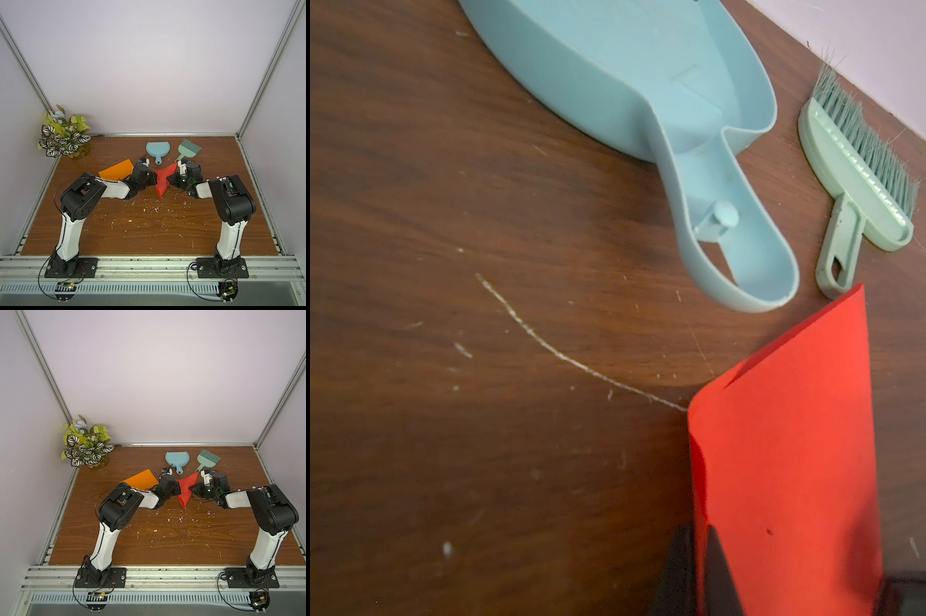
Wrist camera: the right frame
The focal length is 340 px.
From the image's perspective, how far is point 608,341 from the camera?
0.113 meters

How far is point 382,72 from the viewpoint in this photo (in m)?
0.120

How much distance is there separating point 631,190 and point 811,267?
0.106 m

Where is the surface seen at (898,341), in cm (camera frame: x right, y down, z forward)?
(17.8, 1.9, 18.6)

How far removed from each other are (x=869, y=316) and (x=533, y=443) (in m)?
0.195

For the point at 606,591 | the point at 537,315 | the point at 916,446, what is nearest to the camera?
the point at 606,591

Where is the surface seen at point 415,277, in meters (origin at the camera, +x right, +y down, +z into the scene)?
(-0.049, -0.007, 0.101)

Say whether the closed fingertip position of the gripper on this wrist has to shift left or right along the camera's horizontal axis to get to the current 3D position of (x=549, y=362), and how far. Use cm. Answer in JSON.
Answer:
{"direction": "left", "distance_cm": 3.8}

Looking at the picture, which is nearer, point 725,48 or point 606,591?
point 606,591

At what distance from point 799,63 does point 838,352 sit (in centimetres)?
23.5

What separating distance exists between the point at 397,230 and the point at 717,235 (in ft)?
0.274

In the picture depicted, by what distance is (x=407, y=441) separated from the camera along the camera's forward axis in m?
0.087

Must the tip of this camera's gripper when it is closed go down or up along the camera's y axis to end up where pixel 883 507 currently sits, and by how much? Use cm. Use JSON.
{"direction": "down", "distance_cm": 2.8}

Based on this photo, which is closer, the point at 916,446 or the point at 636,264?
the point at 636,264

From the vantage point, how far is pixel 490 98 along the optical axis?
0.431 feet

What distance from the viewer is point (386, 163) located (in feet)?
0.362

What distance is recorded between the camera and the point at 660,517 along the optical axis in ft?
0.320

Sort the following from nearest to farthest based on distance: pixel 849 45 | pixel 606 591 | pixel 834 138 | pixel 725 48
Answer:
pixel 606 591 → pixel 725 48 → pixel 834 138 → pixel 849 45

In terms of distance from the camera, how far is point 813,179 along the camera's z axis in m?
0.210

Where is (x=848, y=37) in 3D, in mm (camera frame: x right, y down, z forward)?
(216, -237, 303)

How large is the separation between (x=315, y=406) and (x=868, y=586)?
0.574 feet

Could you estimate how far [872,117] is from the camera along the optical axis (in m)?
0.309

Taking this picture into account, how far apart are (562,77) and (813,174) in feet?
0.566

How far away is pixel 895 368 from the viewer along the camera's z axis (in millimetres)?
173

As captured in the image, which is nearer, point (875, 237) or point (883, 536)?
point (883, 536)

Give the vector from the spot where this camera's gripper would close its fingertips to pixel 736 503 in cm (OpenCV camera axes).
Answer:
(1.7, 0.0, 1.1)

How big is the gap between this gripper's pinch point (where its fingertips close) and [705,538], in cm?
0.9
